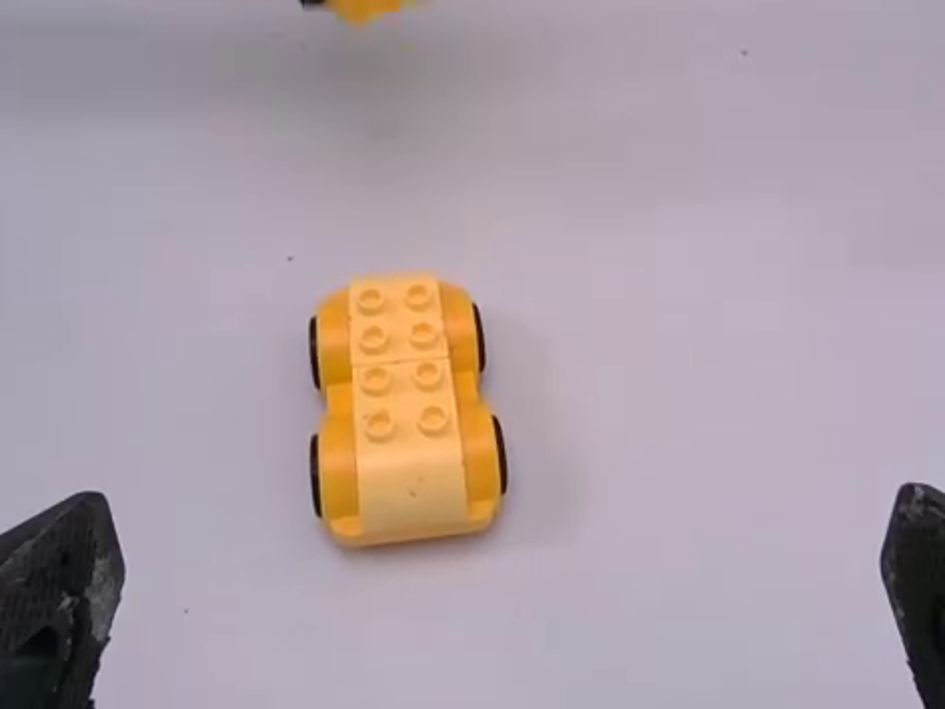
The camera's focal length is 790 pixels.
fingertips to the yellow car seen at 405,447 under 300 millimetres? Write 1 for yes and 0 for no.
1
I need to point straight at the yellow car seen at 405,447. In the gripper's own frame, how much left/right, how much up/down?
left by 29 millimetres; down by 83 millimetres
